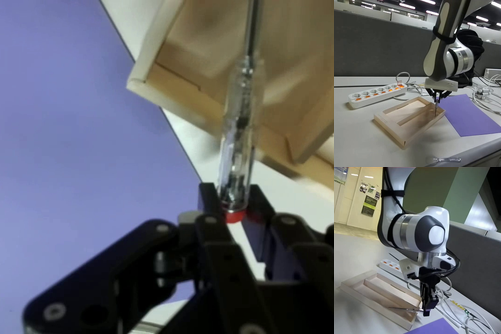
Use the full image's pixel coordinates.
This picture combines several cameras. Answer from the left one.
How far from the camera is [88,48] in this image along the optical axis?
0.567 feet

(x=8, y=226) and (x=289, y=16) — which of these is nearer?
(x=289, y=16)

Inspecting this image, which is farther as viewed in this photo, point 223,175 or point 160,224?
point 223,175

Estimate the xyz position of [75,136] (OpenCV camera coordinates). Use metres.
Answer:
(-0.054, -0.018, 0.203)

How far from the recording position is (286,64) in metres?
0.163

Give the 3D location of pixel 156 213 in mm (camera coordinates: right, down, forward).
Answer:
(-7, 32, 232)

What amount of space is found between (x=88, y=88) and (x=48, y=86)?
0.022m

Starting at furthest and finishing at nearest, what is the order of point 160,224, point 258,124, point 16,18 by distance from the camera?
point 16,18, point 258,124, point 160,224

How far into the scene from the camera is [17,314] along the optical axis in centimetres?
32.3

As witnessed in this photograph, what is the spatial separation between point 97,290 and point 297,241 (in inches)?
2.66

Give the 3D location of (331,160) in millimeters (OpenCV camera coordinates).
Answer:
(91, -3, 188)

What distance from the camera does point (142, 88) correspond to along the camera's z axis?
0.514 ft

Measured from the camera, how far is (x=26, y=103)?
0.194 m

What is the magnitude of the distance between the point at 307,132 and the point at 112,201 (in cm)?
13.0

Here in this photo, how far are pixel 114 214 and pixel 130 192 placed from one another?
2.5 cm

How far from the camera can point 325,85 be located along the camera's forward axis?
0.167m

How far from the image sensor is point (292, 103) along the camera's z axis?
6.85 inches

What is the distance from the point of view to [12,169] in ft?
0.731

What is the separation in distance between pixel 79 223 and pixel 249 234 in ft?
0.447

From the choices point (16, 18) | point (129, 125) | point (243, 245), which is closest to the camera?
point (16, 18)

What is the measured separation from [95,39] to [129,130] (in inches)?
2.08

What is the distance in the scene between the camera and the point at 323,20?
0.151 meters
